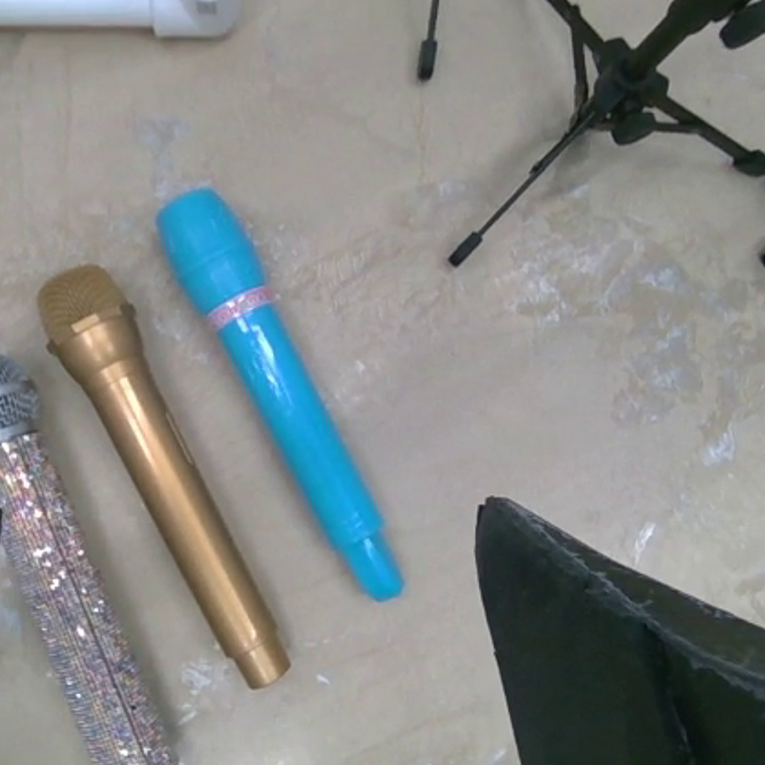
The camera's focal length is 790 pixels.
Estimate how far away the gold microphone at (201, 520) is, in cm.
39.8
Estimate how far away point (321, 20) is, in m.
0.462
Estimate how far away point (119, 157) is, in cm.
44.6
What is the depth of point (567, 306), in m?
0.447
